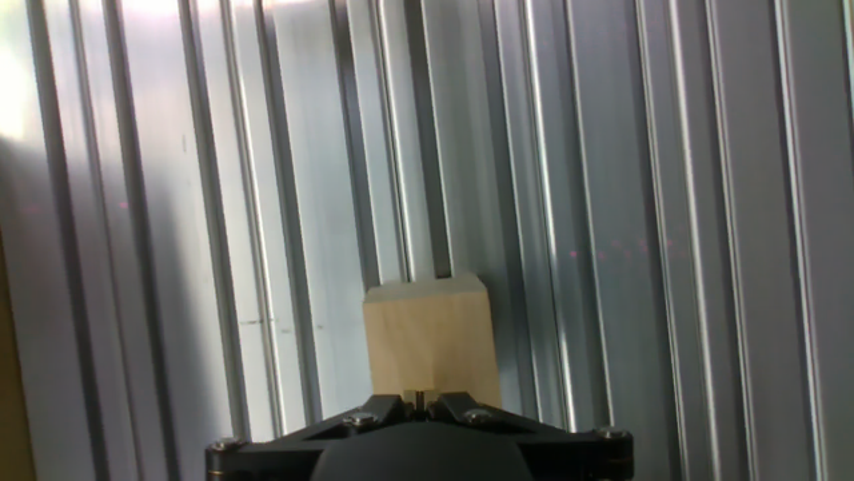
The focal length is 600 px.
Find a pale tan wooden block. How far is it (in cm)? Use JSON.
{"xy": [429, 319], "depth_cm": 27.2}
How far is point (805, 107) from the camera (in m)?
0.328
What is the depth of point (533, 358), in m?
0.337
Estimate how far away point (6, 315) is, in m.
0.328
